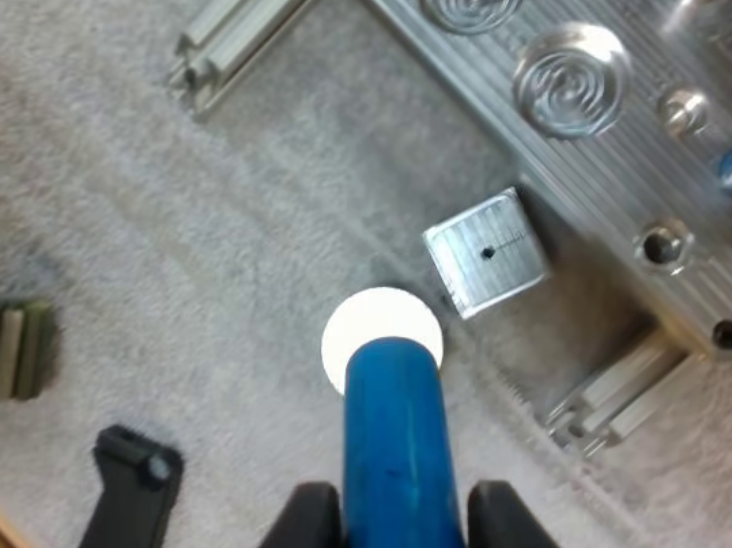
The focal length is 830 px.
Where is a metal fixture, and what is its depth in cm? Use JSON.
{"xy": [487, 252], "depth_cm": 33.1}
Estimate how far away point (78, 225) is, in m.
0.389
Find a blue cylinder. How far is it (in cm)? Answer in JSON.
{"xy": [406, 544], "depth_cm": 10.0}
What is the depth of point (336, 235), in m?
0.370
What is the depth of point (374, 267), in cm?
36.8
